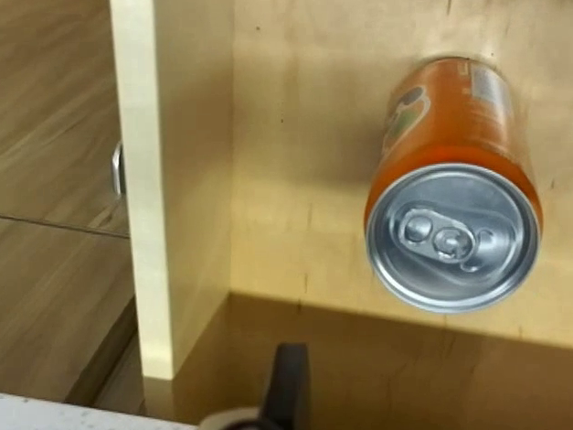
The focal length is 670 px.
What's the grasp width for the orange can? (Unit: centimetres)

5.1 centimetres

camera to the orange can distance pls
(Unit: centimetres)

20.2 centimetres

